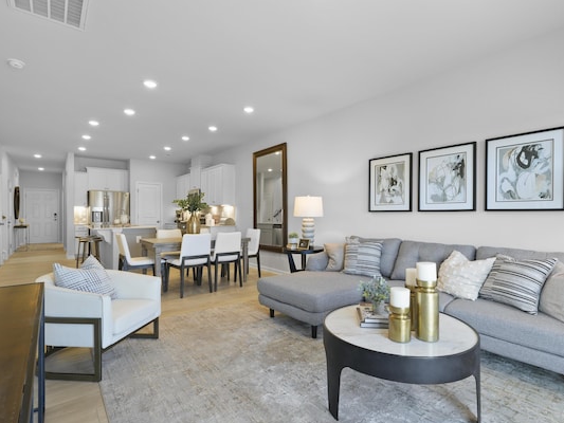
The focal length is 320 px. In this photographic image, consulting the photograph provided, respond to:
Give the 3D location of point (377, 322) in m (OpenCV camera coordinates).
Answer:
(0.60, 0.69, 1.97)

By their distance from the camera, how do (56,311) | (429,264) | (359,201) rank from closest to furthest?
(429,264) < (56,311) < (359,201)

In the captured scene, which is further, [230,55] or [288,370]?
[230,55]

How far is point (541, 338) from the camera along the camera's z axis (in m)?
1.99

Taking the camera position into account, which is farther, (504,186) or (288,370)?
(504,186)

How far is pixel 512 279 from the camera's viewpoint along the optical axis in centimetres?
240

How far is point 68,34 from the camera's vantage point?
2.94m

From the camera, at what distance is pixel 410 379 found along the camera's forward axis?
1568mm

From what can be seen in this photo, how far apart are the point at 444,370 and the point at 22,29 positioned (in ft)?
13.2

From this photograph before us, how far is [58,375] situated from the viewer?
2.31 m

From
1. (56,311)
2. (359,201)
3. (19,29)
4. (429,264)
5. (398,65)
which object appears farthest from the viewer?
(359,201)

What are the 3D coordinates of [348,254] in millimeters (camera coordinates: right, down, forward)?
(804, 513, 3799)

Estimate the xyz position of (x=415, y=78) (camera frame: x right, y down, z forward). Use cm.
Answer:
(158, -157, 374)

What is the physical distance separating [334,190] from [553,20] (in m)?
3.07

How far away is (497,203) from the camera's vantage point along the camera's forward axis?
121 inches

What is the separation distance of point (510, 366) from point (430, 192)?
1942 millimetres

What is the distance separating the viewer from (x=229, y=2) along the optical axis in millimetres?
2473

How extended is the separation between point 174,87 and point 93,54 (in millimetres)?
958

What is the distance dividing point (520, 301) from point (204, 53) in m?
3.50

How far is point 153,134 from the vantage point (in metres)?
6.48

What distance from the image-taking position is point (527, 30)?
2.73 metres

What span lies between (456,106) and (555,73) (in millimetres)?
875
